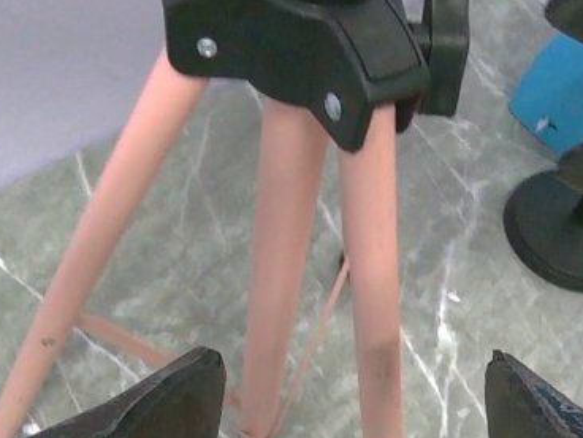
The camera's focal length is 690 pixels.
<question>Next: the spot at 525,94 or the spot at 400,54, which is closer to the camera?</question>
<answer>The spot at 400,54</answer>
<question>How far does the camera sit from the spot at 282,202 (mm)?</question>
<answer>Approximately 211 millimeters</answer>
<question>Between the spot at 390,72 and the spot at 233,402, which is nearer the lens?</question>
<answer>The spot at 390,72</answer>
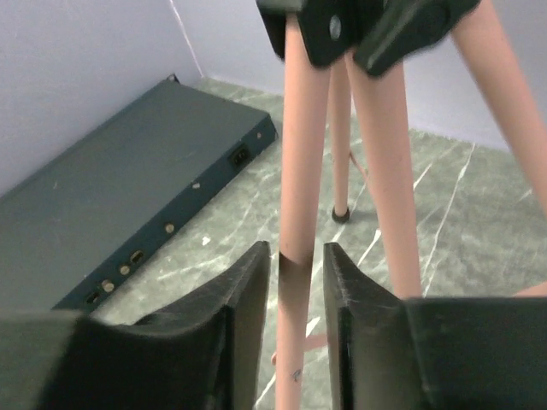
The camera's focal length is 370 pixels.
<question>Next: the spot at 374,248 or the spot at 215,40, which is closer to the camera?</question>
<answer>The spot at 374,248</answer>
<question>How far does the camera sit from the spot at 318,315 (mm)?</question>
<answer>Approximately 349 millimeters</answer>
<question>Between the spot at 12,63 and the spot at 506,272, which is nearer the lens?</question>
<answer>The spot at 506,272</answer>
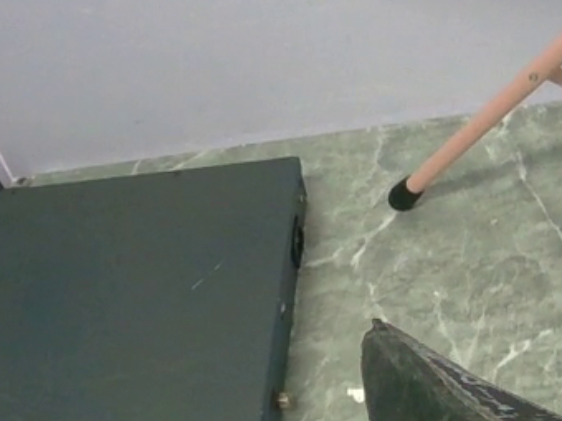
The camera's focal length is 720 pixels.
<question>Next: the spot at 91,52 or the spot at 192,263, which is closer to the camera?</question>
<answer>The spot at 192,263</answer>
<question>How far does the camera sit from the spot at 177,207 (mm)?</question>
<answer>Approximately 545 millimeters</answer>
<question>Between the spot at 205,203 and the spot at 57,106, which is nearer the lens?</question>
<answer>The spot at 205,203</answer>
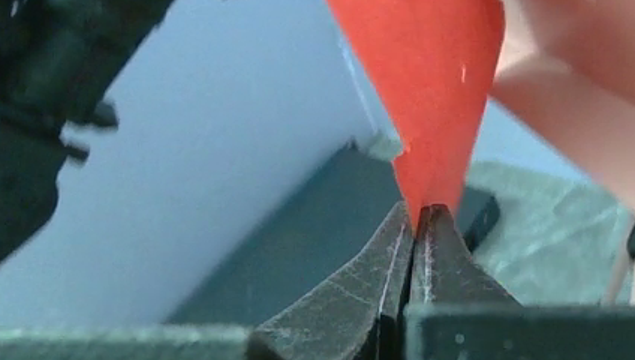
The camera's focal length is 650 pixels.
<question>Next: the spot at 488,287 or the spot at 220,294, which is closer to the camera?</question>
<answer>The spot at 488,287</answer>
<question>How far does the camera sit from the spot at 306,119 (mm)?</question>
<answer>Approximately 983 millimeters</answer>
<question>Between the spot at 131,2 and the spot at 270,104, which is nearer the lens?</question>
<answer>The spot at 131,2</answer>
